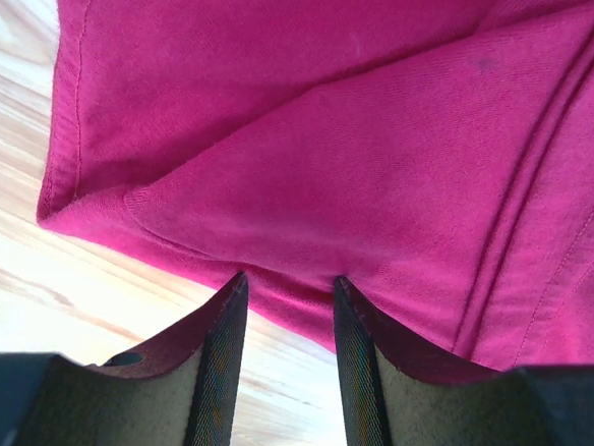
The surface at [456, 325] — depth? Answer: around 16.0 cm
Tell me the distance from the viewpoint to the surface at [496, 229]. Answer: around 12.9 cm
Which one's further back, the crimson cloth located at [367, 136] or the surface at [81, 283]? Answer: the surface at [81, 283]
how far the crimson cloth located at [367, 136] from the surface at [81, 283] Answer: around 13.4 cm
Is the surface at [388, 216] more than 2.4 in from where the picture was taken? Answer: yes
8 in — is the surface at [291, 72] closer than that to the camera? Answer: yes
